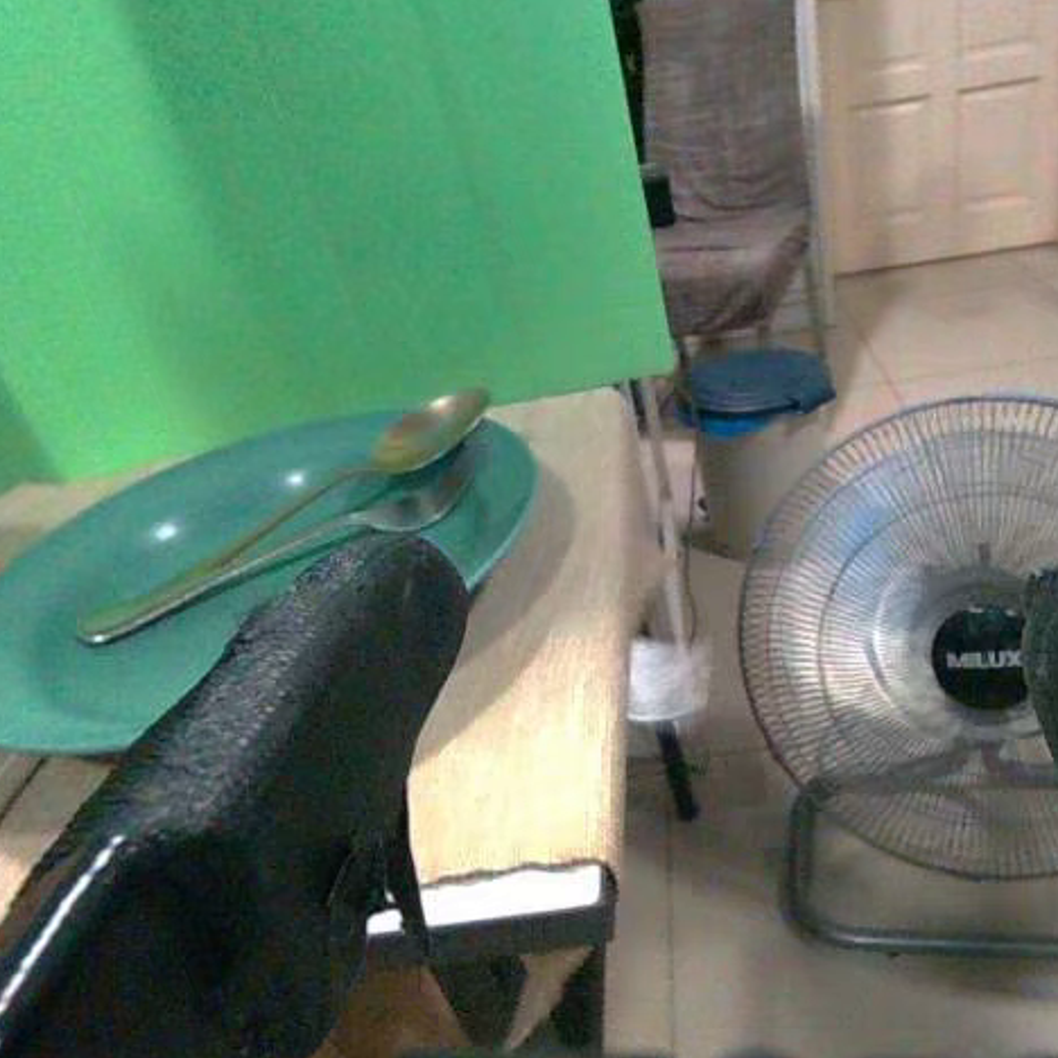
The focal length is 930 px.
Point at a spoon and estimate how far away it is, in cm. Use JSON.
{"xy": [426, 505], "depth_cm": 38.5}
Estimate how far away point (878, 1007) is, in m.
0.856
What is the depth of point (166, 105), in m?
0.430
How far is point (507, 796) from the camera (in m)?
0.259
